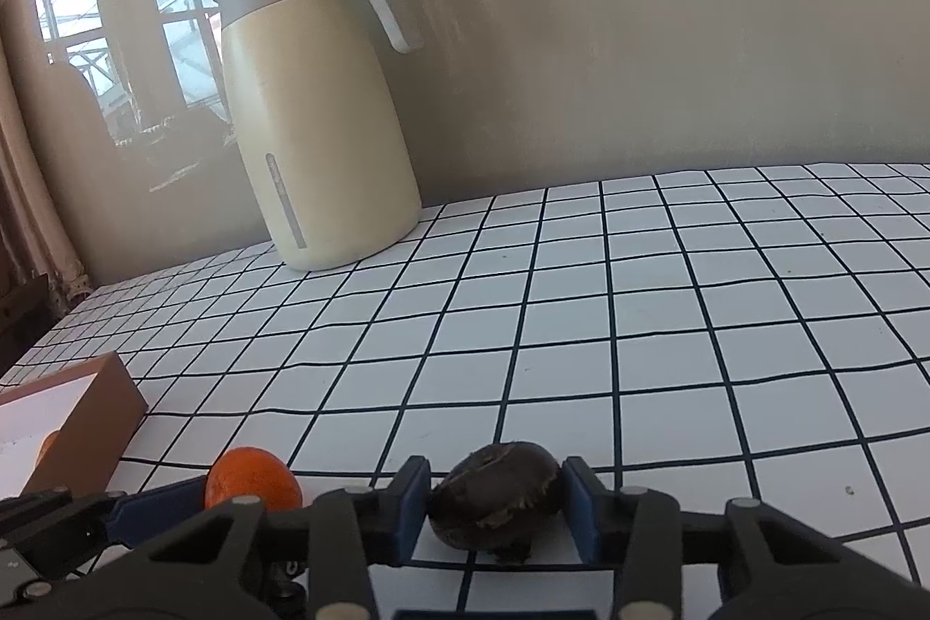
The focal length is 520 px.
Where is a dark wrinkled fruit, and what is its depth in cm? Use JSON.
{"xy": [495, 500], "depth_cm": 12.5}
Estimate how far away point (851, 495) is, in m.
0.14
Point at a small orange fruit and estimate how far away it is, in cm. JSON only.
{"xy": [245, 469], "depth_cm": 16.3}
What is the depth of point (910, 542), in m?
0.12
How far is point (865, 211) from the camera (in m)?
0.29
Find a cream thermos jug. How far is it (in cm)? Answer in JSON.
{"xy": [310, 107], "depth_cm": 32.5}
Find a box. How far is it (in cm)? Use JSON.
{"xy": [95, 407], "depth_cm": 22.8}
